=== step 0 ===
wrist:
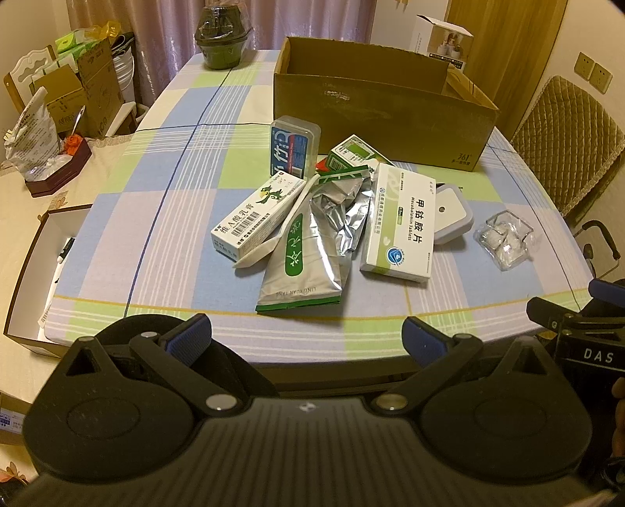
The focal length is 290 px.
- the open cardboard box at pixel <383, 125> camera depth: 35.8 cm
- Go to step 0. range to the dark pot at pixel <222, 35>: 50.6 cm
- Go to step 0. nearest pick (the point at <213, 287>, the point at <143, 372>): the point at <143, 372>
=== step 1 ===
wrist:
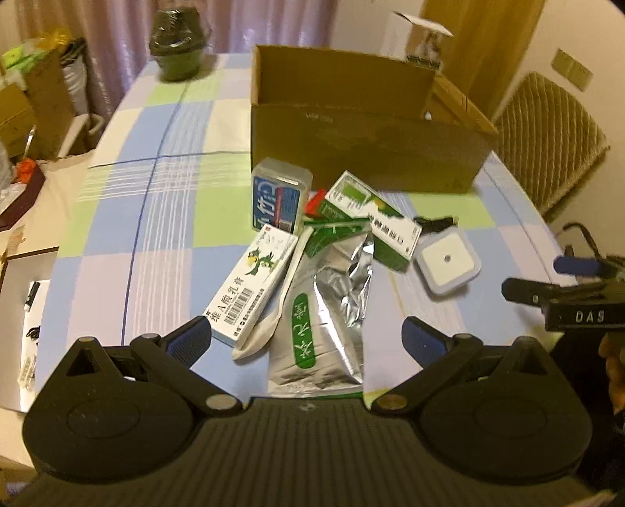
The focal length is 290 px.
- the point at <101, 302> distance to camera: 25.6 cm
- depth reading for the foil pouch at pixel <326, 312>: 24.5 cm
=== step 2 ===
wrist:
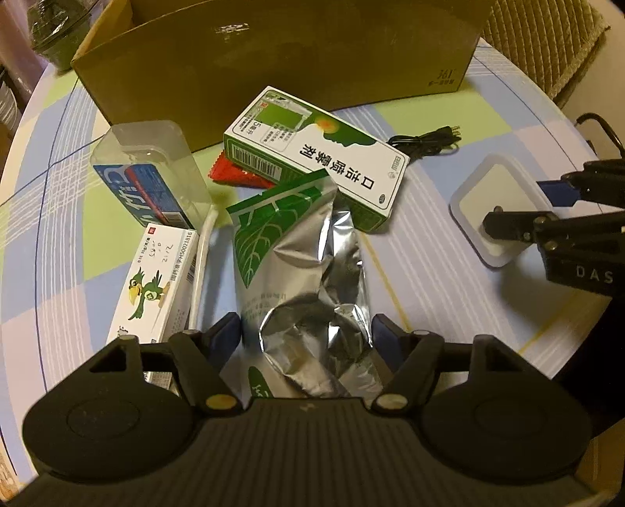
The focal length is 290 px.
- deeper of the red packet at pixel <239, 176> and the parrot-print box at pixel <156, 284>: the red packet
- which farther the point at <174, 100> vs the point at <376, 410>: the point at <174, 100>
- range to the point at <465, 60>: 18.4 cm
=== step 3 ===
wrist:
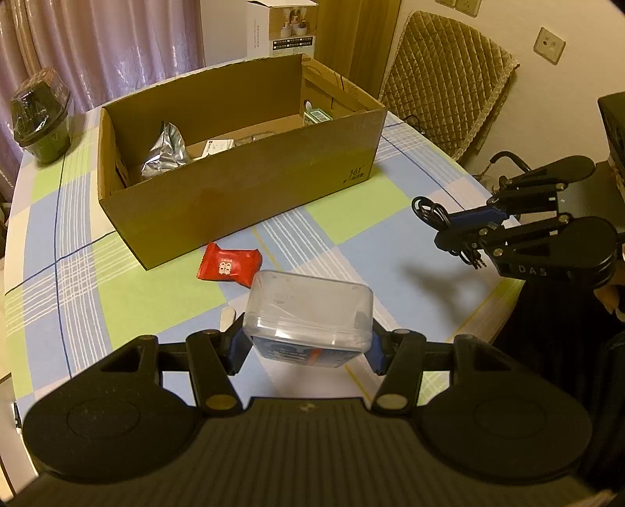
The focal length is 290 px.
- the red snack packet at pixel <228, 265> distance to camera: 30.6 cm
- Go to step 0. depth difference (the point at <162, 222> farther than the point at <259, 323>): 6.2 cm
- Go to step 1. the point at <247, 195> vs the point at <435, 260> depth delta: 4.9 cm
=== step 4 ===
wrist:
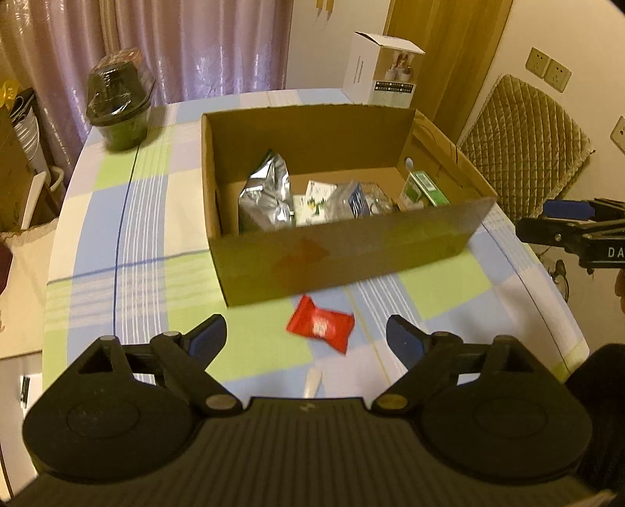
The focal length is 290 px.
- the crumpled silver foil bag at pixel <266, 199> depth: 34.2 cm
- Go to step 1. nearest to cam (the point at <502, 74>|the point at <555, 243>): the point at <555, 243>
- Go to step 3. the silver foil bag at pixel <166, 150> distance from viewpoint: 33.1 cm
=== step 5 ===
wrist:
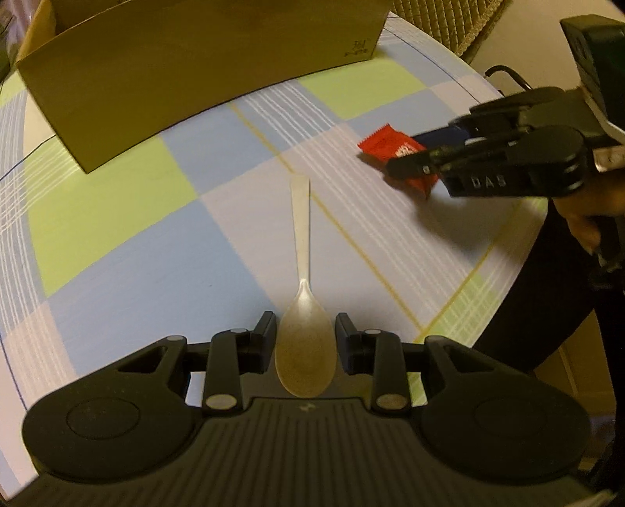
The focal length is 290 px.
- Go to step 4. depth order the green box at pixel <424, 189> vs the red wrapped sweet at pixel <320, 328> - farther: the green box
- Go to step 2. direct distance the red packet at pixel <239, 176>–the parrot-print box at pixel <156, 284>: 9.4 cm
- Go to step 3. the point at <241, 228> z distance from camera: 34.9 cm
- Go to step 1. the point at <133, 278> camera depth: 27.4 cm
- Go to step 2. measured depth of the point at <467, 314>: 16.9 cm
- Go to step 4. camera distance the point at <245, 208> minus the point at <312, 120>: -4.9 cm
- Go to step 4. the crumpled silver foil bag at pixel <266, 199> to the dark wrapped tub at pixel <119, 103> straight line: 31.6 cm
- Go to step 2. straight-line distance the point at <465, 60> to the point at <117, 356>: 30.3 cm
